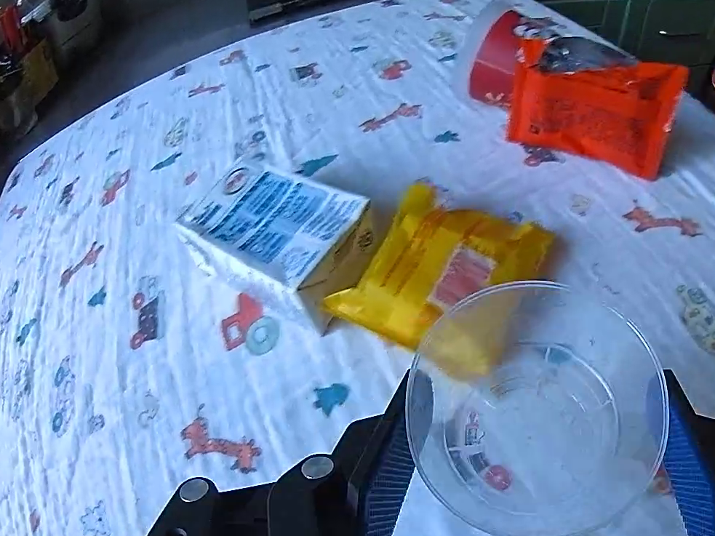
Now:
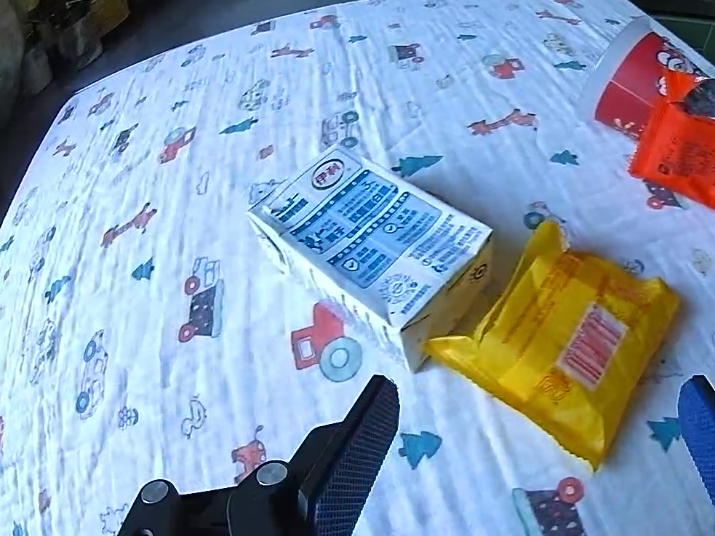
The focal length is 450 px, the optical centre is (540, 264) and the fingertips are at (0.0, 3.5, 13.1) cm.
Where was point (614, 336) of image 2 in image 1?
[483, 271]
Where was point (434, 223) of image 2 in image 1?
[322, 203]
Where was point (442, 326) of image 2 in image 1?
[337, 288]
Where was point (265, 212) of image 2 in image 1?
[187, 220]
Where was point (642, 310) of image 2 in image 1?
[510, 246]
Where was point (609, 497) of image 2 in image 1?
[504, 421]
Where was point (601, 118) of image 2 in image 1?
[475, 95]
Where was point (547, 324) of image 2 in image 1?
[420, 267]
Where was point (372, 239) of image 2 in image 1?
[273, 225]
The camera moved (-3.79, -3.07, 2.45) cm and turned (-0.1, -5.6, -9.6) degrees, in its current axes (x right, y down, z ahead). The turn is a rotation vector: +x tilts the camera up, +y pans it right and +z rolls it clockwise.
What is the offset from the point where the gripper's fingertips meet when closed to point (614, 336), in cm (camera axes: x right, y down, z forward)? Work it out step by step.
Match in image 1: (483, 271)
Lens distortion: small
With the camera's turn undone = (483, 271) rotated by (0.1, 5.6, 9.6) degrees = (527, 264)
Parallax in x = 527 - 614 = -87 px
Pixels from centre = 527 - 540 = -13 px
Depth = (focal length × move right - pixels from centre × move ahead) / parallax = (450 × (-3.79) - (-13) × 2.45) / (-87) = (-1705.5 - (-31.85)) / (-87) = -1673.65 / (-87) = 19.2 cm
Right of the camera = (x - centre x) × depth / focal length = (614 - 540) × 19.2 / 450 = 3.2 cm
Down from the camera = (y - centre y) × depth / focal length = (336 - 264) × 19.2 / 450 = 3.1 cm
Offset = (right, down, depth) - fingertips = (3.2, 3.1, 19.2) - (0.0, 3.5, 13.1) = (3.2, -0.4, 6.1) cm
Between the fingers? no
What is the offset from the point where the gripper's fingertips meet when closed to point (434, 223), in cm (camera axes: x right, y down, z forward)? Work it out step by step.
Match in image 1: (322, 203)
Lens distortion: too large to triangulate
Depth ≈ 19.9 cm
Right of the camera = (x - centre x) × depth / focal length = (434 - 540) × 19.9 / 450 = -4.7 cm
Down from the camera = (y - centre y) × depth / focal length = (223 - 264) × 19.9 / 450 = -1.8 cm
Offset = (right, down, depth) - fingertips = (-4.7, -1.8, 19.9) - (0.0, 3.5, 13.1) = (-4.7, -5.3, 6.8) cm
Between the fingers? no
